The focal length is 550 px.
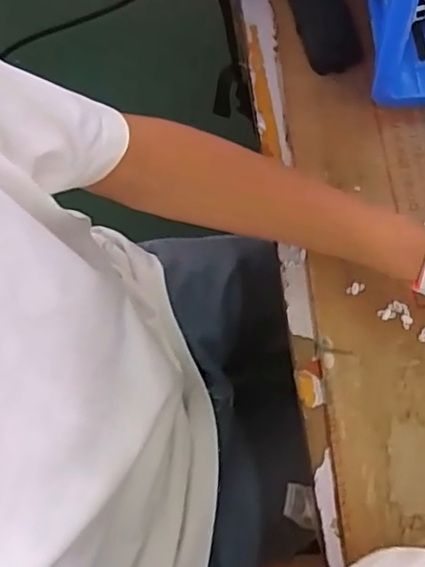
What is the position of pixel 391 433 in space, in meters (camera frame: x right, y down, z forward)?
(0.134, 0.103, 0.427)

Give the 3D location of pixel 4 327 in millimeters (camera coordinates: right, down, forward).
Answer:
(-112, 17, 357)

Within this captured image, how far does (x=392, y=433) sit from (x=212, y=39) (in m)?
0.762

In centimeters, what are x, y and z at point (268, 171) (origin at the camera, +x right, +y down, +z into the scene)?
(4.3, -8.5, 40.5)

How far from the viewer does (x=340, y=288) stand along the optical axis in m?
0.451

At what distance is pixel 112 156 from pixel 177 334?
0.660 ft

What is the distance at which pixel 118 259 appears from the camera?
1.956ft

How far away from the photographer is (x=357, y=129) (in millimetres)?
468

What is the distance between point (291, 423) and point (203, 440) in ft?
0.454

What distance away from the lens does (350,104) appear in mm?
475

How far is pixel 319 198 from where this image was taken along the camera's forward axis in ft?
1.275

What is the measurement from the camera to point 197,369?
0.559 m

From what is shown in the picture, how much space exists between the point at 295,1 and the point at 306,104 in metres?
0.109

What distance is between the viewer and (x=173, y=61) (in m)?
1.004

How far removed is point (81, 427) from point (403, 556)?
21.6cm

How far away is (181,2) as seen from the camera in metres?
0.904

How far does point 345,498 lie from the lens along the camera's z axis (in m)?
0.431
